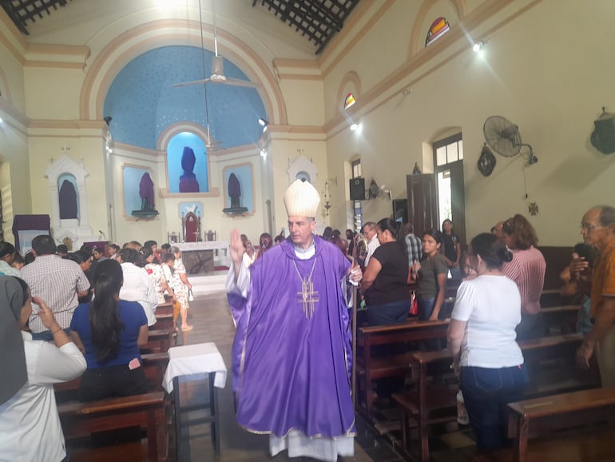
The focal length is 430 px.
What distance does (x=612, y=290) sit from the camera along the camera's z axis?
2477 mm

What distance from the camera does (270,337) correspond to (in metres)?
2.78

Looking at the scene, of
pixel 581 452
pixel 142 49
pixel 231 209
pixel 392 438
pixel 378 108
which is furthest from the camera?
pixel 231 209

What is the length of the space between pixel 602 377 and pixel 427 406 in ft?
4.70

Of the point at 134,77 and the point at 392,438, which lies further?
the point at 134,77

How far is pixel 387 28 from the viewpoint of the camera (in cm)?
1030

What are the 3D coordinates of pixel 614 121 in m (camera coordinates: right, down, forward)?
(3.43, -1.23, 4.80)

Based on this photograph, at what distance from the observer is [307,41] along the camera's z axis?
48.6 feet

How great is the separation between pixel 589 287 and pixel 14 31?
1426 centimetres

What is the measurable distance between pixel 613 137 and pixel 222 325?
606cm

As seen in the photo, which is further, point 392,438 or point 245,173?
point 245,173

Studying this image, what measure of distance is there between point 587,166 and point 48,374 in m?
5.99

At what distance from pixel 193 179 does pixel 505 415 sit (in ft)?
55.1

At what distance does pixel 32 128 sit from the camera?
1241 cm

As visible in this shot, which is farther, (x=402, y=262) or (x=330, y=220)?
(x=330, y=220)

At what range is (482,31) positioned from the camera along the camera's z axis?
7.08m

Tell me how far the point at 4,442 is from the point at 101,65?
13.7 meters

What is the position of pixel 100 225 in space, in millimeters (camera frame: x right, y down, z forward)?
(-6306, -158, 13070)

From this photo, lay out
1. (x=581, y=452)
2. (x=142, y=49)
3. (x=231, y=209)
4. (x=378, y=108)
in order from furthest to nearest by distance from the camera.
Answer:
(x=231, y=209), (x=142, y=49), (x=378, y=108), (x=581, y=452)

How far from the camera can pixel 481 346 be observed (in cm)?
220

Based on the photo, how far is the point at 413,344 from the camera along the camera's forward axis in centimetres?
417

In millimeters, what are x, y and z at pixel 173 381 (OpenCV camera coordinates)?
(-912, 1027, 2930)

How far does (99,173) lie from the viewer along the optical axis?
13109 mm
